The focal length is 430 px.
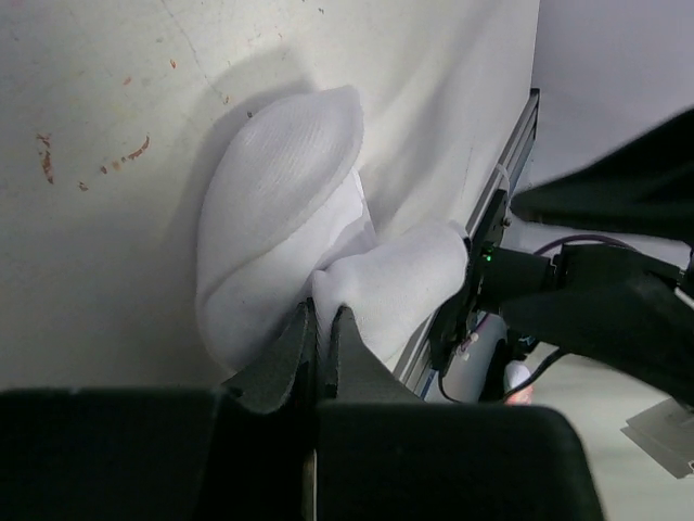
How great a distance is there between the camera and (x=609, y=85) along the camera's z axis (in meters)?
0.50

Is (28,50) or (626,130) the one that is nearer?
(28,50)

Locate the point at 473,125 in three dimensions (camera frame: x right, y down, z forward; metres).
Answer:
(0.097, -0.105, 0.321)

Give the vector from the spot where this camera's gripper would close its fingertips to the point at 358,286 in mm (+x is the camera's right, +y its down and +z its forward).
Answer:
(11, -10, 1)

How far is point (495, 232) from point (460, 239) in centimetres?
28.7

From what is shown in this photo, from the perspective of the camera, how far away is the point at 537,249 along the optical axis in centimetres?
72.0

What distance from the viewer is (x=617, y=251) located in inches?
13.29

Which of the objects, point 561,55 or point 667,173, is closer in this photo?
point 667,173

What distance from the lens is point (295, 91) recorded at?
0.441ft

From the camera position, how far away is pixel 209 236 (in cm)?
11.1

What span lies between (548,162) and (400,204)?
1.553 feet

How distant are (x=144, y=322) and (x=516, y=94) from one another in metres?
0.45

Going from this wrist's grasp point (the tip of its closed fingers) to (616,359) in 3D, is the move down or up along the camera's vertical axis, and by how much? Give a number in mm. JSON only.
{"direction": "down", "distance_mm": 20}

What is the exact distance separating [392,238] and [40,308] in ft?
0.56

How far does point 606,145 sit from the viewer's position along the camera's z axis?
1.806 ft

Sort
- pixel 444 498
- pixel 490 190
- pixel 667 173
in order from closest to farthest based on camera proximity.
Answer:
pixel 444 498, pixel 667 173, pixel 490 190

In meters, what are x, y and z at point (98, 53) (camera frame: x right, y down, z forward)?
(-0.048, -0.041, 0.081)

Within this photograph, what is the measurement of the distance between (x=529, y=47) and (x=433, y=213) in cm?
28.7

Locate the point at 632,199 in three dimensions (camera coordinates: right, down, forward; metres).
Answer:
(0.091, -0.020, 0.134)

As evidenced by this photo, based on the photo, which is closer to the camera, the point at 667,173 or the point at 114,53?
the point at 114,53

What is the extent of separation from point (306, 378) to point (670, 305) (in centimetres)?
16.6

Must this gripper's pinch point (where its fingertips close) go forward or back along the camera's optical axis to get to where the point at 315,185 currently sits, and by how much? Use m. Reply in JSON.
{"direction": "back", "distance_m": 0.032}

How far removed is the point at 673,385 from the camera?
15.5cm

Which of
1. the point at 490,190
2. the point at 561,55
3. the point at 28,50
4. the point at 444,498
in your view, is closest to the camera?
the point at 444,498

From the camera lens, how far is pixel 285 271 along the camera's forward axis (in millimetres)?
131

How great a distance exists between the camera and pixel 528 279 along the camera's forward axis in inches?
14.40

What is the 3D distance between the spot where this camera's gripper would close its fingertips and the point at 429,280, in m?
0.04
